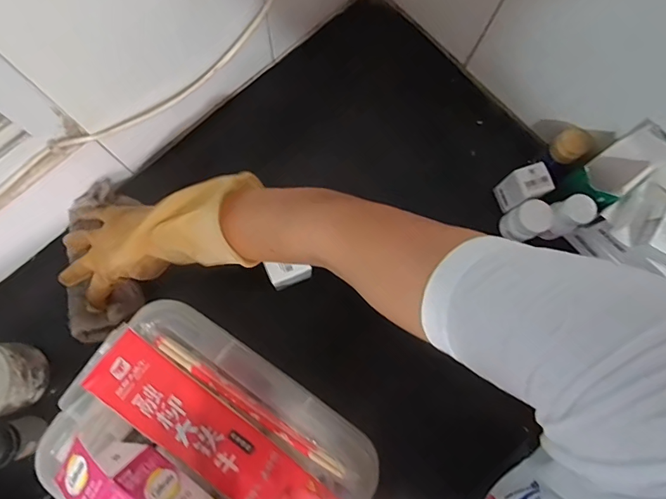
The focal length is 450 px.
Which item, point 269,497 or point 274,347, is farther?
point 274,347

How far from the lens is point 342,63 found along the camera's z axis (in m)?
0.678

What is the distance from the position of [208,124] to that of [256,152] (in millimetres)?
89

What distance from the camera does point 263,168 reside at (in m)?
0.760

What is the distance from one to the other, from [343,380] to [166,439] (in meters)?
0.461

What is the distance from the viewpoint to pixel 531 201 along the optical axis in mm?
560

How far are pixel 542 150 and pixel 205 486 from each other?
0.587m

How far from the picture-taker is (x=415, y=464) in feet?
2.537

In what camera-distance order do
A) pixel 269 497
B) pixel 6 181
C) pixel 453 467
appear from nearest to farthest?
pixel 269 497 < pixel 6 181 < pixel 453 467

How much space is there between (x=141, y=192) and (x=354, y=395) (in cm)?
49.6

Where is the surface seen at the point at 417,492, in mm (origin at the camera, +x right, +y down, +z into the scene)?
(140, 406, 762)

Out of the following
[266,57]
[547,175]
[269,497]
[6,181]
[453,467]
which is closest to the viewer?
[269,497]

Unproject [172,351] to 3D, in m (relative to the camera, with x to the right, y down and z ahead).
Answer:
(-0.142, 0.090, 0.394)

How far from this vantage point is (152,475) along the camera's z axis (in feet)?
1.162

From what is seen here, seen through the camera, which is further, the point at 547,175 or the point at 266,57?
the point at 266,57

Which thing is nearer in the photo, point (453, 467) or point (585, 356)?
point (585, 356)

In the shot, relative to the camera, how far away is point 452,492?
74.8cm

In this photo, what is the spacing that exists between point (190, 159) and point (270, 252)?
0.402 meters

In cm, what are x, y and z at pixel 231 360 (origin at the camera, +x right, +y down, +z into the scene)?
(-9.3, 10.1, 41.0)

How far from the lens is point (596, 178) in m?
0.662

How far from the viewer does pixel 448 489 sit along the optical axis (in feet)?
2.461

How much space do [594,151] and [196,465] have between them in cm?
56.4

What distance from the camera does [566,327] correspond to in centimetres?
22.5
